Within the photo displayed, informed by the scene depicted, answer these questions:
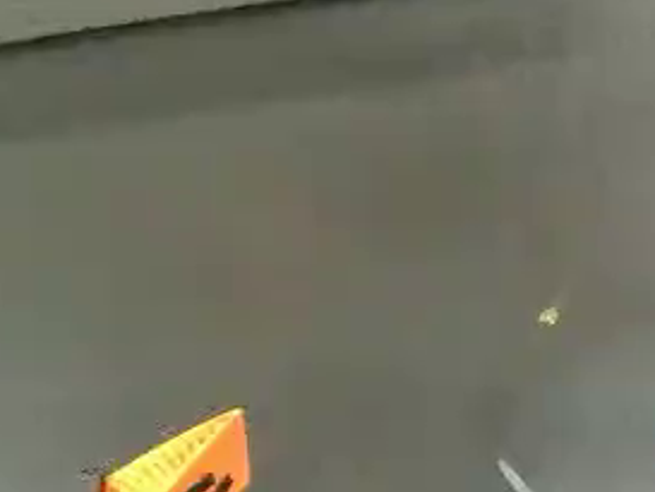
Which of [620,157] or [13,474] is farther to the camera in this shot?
[13,474]

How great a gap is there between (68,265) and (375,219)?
117 mm

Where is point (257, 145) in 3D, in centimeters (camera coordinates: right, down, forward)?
(-2.2, -3.3, 20.5)

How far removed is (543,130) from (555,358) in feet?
0.289

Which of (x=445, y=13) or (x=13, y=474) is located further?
(x=13, y=474)

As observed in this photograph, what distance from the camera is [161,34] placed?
0.654 ft

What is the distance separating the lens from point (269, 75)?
0.643 ft

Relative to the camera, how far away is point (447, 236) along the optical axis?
202 millimetres

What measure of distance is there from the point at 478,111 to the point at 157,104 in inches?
4.15

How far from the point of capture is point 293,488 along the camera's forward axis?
0.259 m

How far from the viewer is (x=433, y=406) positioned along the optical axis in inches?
9.03

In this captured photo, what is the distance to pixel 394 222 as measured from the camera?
0.670 feet

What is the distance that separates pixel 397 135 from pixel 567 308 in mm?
89

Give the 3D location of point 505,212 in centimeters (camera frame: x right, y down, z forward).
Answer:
(6.2, -1.2, 19.4)

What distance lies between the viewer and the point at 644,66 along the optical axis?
0.554ft

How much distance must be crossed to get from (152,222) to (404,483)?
0.491ft

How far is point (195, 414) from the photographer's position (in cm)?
25.0

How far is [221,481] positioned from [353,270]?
8.4 centimetres

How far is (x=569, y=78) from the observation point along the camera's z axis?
175 millimetres

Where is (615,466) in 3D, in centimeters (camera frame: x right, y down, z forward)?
(12.2, 9.4, 22.0)

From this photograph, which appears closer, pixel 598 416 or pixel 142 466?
pixel 142 466
